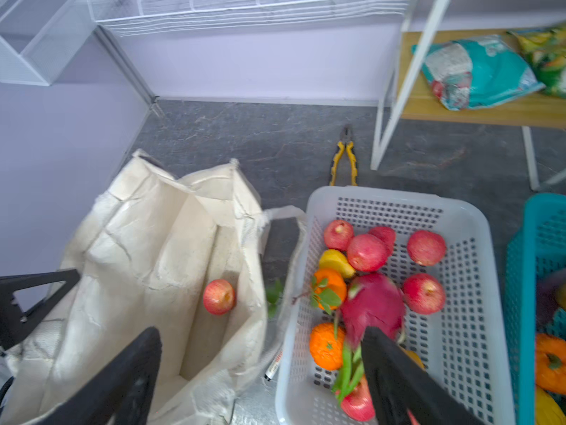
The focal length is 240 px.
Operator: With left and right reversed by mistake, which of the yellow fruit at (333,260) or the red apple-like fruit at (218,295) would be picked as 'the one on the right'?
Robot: the red apple-like fruit
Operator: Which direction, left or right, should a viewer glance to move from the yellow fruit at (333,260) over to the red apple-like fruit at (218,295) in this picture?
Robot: left
